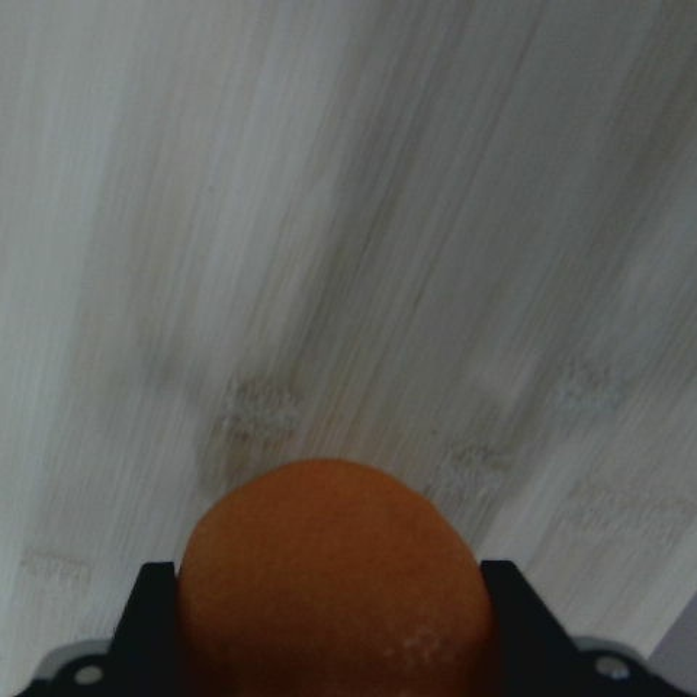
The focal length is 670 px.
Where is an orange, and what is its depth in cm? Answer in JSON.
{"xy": [327, 581], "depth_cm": 11.8}
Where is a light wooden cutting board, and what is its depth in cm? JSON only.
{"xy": [161, 250], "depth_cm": 14.6}
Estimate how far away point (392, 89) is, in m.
0.135
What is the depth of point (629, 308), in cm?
15.7
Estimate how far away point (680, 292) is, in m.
0.156
